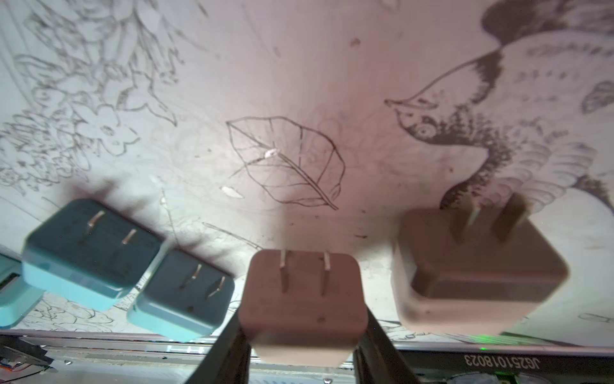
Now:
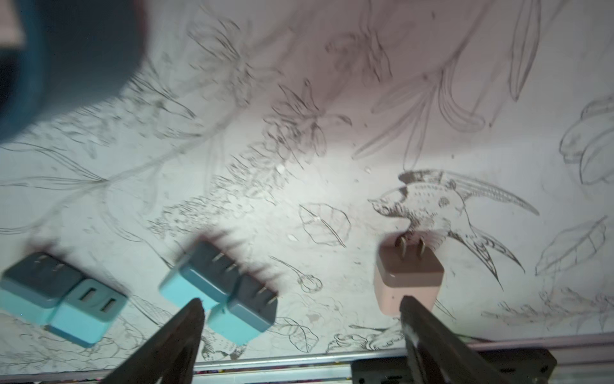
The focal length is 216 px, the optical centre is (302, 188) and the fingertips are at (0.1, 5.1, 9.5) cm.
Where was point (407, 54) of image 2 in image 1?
out of view
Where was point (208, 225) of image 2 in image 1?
[75, 170]
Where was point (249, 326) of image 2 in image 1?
[181, 327]
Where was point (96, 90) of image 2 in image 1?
out of view
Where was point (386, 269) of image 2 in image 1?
[416, 257]
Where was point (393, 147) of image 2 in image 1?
out of view
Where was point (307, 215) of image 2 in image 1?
[249, 146]
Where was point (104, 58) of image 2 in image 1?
out of view
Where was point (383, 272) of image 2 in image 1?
[410, 260]
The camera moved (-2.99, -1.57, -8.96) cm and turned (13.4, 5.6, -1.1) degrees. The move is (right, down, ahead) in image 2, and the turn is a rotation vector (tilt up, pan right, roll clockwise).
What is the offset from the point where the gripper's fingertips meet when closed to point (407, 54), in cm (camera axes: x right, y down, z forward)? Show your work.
In image 1: out of view, so can't triangulate
Depth ~ 12.1 cm
Right of the camera ~ 5.9 cm
Down from the camera ~ -7.0 cm
Offset = (right, down, depth) - fingertips = (5.9, -7.0, 12.1) - (0.1, 5.1, 9.5) = (5.8, -12.1, 2.6) cm
Between the fingers? no
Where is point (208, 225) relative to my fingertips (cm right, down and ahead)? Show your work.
In image 1: (75, 170)
Lens distortion: small
Corrected for the turn = (75, 170) rotated by (-13.4, -5.6, 1.1) degrees = (24, 217)
Parallax in x = 24 - 208 = -184 px
Pixels from centre = 24 - 302 = -278 px
Depth = (focal length * move right - pixels from centre * move ahead) / parallax = (216 * (-2.99) - (-278) * (-8.96)) / (-184) = (-645.84 - 2490.88) / (-184) = -3136.72 / (-184) = 17.0 cm
Right of the camera ~ -7.5 cm
Down from the camera ~ 2.7 cm
Offset = (right, down, depth) - fingertips = (-7.5, 2.7, 17.0) - (0.1, 5.1, 9.5) = (-7.6, -2.4, 7.5) cm
Between the fingers? no
